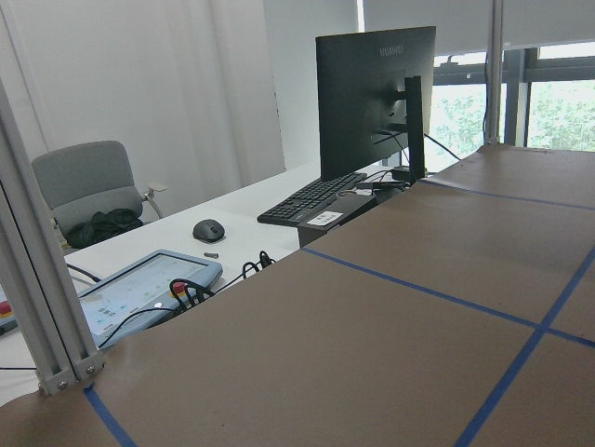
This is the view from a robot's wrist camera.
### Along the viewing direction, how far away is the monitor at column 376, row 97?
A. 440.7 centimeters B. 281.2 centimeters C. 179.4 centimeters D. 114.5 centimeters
D

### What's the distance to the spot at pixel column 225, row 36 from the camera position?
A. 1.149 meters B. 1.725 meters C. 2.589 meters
C

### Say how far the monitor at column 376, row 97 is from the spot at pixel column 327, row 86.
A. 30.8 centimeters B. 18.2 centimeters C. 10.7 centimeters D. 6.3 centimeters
B

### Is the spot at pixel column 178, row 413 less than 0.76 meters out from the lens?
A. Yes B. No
A

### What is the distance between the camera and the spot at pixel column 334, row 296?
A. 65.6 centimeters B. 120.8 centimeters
A

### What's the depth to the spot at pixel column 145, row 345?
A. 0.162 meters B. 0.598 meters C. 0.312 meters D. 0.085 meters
B

